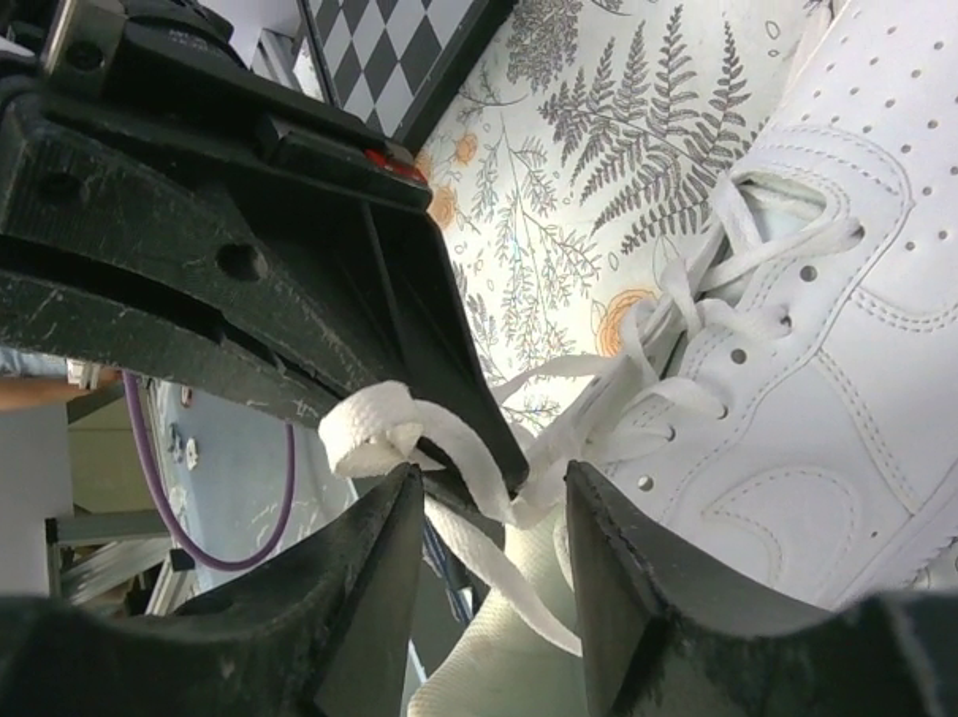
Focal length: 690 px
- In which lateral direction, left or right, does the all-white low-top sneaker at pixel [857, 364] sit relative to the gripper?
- Right
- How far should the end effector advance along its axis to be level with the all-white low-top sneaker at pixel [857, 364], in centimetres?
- Approx. 2.8 centimetres
